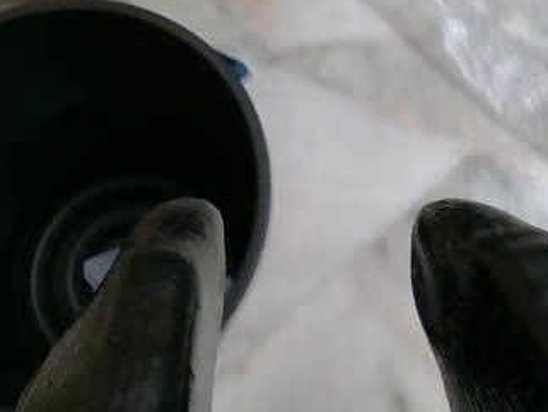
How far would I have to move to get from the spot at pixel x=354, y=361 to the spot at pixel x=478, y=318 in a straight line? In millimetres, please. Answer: They're about 630 mm apart.
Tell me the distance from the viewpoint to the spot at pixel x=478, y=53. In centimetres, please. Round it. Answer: Depth: 76 cm.
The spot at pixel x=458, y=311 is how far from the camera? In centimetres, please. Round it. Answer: 9 cm, roughly.
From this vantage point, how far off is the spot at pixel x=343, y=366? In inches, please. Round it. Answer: Approximately 27 in.
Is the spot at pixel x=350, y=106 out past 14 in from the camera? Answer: Yes.
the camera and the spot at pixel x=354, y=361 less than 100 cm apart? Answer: Yes.
